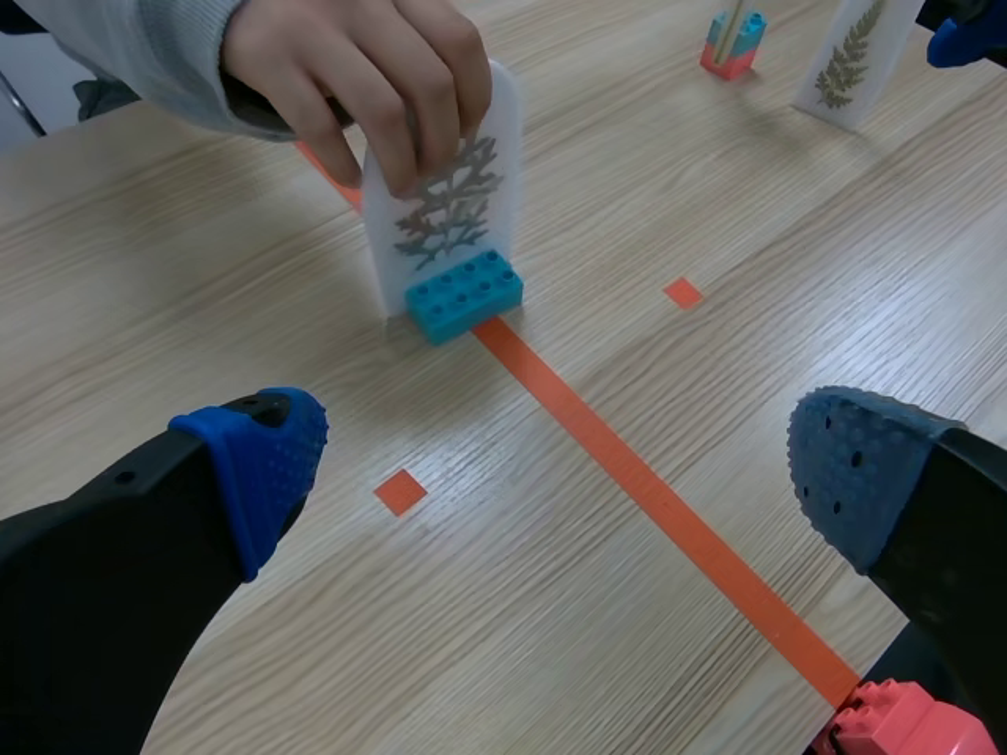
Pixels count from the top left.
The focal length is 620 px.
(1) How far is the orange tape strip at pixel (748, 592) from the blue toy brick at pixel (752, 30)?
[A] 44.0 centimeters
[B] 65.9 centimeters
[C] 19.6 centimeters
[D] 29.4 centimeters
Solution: [A] 44.0 centimeters
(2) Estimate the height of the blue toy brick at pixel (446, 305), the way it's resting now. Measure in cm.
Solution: 2.5 centimeters
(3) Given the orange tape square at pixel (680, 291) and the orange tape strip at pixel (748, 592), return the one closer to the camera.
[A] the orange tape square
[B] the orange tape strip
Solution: [B] the orange tape strip
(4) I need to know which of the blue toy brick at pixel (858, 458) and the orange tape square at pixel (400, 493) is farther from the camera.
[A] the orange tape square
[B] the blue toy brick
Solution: [A] the orange tape square
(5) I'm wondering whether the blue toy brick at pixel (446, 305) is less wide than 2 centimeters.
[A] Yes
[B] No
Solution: [B] No
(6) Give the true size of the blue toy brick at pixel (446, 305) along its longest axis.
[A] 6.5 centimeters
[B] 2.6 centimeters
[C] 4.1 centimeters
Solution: [A] 6.5 centimeters
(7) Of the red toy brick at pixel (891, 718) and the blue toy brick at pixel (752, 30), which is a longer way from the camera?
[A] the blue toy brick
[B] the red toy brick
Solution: [A] the blue toy brick
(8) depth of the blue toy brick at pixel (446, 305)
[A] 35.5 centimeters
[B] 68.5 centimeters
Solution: [A] 35.5 centimeters
